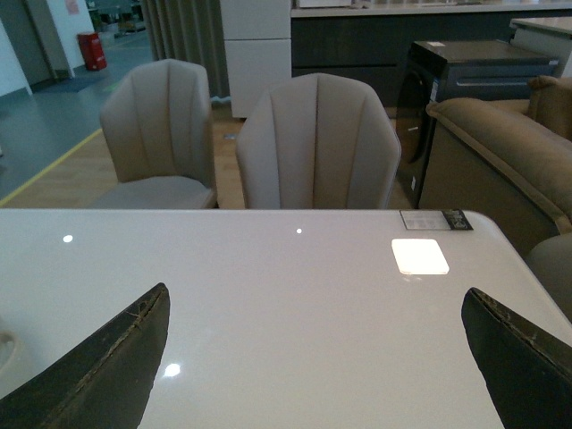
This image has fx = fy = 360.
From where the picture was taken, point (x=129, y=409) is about 7.9 cm away.
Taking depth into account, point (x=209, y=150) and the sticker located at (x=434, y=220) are 88.5 cm apart.
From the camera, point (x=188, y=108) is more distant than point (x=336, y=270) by 62.7 cm.
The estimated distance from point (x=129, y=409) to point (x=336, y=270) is 59.2 cm.
